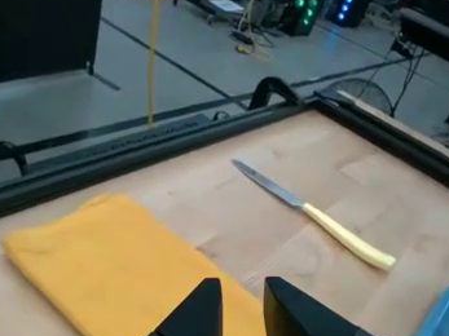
Q1. How much reach is still needed along the approach axis to get level with the napkin @ column 132, row 272? Tell me briefly.
A1. The approach depth from the fingertips to the napkin @ column 132, row 272 is about 194 mm.

Q2. quick check: the napkin @ column 132, row 272 left or right of the tool tip
Tell me briefly.
A2. With the gripper as reference, the napkin @ column 132, row 272 sits to the left.

